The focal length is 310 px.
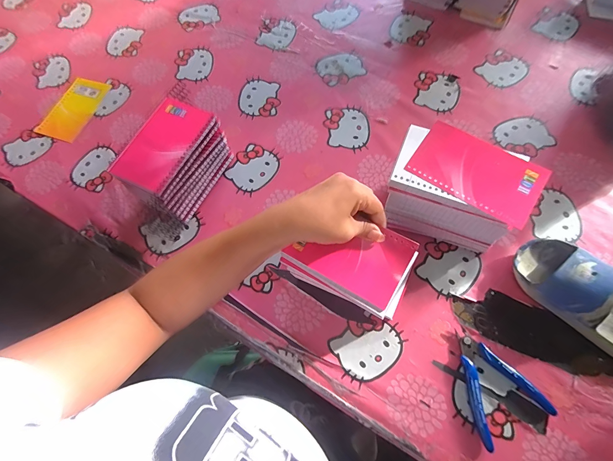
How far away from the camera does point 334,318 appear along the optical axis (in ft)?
1.293

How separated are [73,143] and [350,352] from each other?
0.560 metres

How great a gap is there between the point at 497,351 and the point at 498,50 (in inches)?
19.79

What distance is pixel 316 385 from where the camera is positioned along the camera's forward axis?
36.7 centimetres

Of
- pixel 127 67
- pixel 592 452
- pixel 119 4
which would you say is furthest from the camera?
pixel 119 4

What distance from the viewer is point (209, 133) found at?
0.414 metres

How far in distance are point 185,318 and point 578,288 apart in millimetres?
439

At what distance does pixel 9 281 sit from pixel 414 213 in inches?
74.08

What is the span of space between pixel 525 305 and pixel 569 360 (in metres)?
0.074

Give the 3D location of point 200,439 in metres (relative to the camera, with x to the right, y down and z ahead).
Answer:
(-0.071, 0.140, 0.207)

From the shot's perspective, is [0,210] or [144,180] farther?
[0,210]

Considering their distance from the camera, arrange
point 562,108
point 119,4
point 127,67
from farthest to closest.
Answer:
point 119,4
point 127,67
point 562,108

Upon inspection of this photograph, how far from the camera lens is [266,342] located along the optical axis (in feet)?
1.272

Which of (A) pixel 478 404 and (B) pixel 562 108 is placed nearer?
(A) pixel 478 404

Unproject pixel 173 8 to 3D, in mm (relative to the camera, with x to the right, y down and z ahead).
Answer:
(-278, -464, 646)

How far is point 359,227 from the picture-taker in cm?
32.7

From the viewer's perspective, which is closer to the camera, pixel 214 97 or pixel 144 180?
pixel 144 180

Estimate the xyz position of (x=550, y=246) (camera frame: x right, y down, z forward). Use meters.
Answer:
(0.314, 0.021, 0.398)

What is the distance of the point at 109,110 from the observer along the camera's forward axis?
0.556 metres

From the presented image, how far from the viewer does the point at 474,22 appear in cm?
57.4

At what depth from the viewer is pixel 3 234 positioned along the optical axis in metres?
1.336

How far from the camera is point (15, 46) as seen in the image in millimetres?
630

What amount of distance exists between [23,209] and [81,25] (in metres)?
1.067
